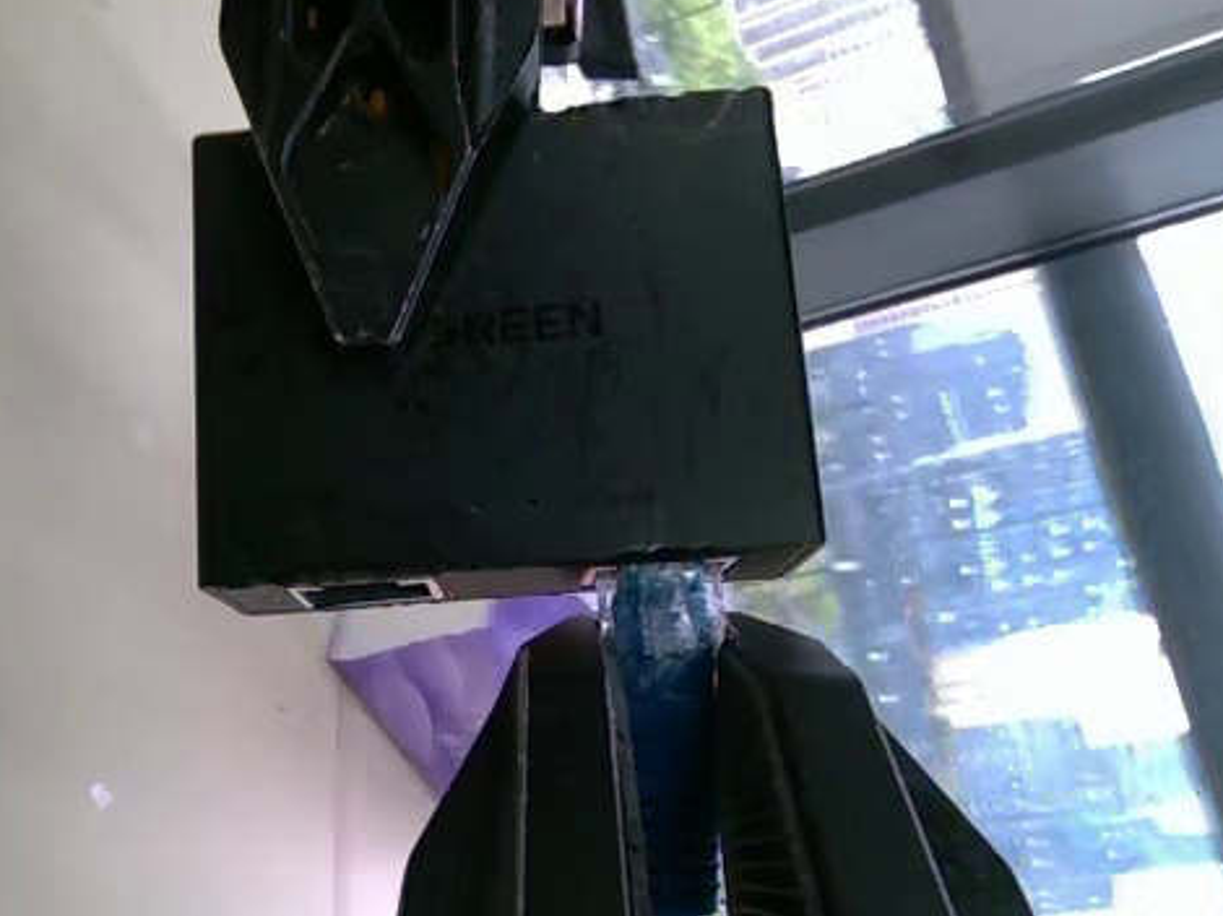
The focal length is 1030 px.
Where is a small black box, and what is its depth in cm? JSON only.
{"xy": [591, 399], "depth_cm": 10.1}
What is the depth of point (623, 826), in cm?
6.8
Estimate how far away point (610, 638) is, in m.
0.096
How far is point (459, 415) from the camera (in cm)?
10.1
